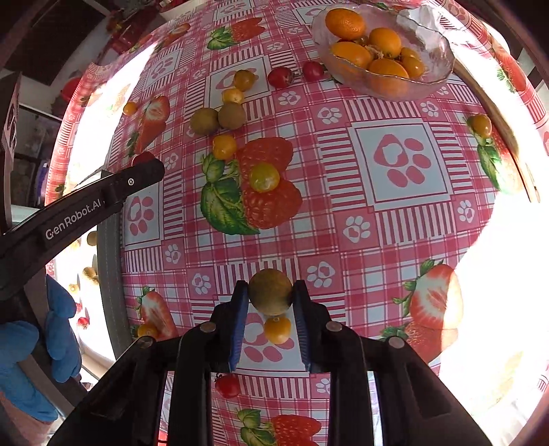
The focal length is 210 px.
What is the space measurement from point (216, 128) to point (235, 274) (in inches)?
5.01

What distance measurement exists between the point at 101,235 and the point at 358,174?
25.8 cm

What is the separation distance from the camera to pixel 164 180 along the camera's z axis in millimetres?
192

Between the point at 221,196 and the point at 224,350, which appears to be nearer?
the point at 224,350

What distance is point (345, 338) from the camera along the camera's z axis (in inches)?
2.58

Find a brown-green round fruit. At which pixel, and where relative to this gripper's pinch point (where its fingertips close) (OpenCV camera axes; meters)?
(270, 291), offset (0.000, -0.007, -0.022)

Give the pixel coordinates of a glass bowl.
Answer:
(435, 51)

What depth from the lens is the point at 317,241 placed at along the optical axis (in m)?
0.145

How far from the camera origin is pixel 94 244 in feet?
0.666

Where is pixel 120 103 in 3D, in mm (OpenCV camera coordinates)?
(-266, -235, 252)

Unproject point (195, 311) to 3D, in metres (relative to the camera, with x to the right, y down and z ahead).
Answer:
(-0.065, 0.068, 0.170)

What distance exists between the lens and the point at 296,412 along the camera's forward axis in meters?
0.137

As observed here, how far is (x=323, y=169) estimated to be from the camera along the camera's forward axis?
0.147m

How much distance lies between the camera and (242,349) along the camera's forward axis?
6.12 inches

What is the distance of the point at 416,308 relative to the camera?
0.119m

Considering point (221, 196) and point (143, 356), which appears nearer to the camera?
point (143, 356)

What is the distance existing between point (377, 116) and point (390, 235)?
9.7cm

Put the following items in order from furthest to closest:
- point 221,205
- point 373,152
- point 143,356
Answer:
point 221,205 → point 373,152 → point 143,356

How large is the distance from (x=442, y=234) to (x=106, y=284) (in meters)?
0.320

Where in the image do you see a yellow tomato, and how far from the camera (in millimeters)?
[278,330], 134 millimeters
